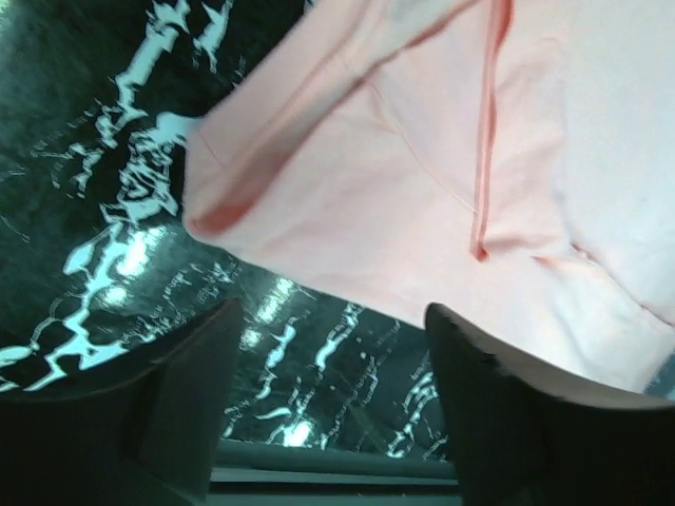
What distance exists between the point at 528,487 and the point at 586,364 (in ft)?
1.541

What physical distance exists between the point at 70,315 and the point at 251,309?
0.268 ft

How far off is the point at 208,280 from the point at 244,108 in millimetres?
83

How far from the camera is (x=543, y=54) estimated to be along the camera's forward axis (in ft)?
0.776

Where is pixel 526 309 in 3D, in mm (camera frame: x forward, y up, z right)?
(350, -45, 160)

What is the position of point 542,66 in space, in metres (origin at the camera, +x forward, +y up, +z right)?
(0.240, 0.112, 0.120)

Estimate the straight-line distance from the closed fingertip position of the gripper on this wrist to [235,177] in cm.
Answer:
7.9

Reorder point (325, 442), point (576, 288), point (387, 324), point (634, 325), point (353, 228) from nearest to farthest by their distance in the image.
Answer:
point (353, 228) < point (387, 324) < point (325, 442) < point (576, 288) < point (634, 325)

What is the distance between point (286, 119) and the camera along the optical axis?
18.4 cm

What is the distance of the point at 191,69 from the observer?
0.158 m

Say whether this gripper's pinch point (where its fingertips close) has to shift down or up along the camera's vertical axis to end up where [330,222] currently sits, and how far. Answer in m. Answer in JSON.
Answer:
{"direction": "up", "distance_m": 0.037}

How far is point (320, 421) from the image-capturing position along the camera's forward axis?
285mm

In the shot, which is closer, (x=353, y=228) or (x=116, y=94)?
(x=116, y=94)

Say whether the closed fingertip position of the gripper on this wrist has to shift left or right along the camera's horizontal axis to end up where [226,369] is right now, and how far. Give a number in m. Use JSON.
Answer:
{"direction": "left", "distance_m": 0.032}

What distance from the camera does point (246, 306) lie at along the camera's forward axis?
0.216 m

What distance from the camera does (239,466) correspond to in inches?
10.61

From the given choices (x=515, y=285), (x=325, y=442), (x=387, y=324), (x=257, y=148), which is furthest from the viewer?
(x=515, y=285)

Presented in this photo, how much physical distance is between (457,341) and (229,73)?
0.442 feet

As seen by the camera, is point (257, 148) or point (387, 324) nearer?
point (257, 148)

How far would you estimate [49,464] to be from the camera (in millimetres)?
52

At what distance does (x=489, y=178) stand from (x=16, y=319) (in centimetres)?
25.6

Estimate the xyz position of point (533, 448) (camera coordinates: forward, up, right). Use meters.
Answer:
(0.065, -0.031, 0.031)

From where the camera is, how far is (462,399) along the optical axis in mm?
101

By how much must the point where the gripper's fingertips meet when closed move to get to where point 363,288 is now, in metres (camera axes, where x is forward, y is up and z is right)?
(0.100, 0.000, 0.017)

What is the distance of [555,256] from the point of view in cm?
32.8

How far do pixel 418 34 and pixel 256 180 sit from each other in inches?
4.12

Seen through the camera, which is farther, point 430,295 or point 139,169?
point 430,295
